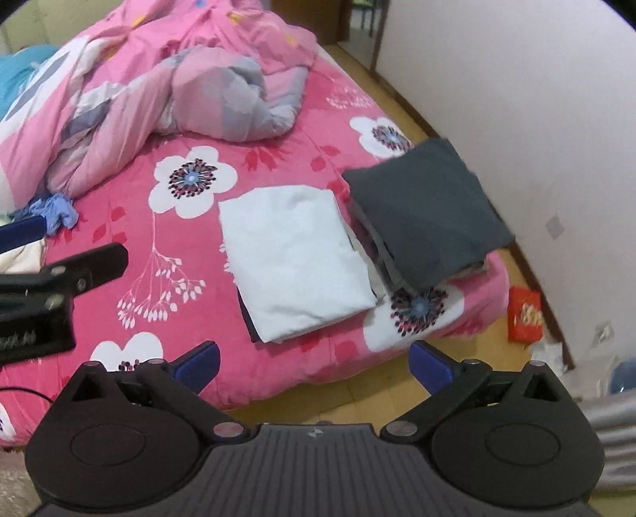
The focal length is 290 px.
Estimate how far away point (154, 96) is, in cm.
55.5
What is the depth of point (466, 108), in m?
1.114
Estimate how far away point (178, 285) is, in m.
0.535
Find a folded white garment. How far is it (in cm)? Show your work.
Pixel: (296, 259)
Endpoints: (234, 279), (347, 235)
Apparent span = sqrt((347 - 234)^2 + (279 - 235)^2) = 121 px
Actual span ≈ 21.0 cm
Depth = focal length * actual span / apparent span = 290 * 21.0 / 121 = 50.3 cm
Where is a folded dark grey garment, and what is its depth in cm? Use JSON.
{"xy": [427, 214], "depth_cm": 46.0}
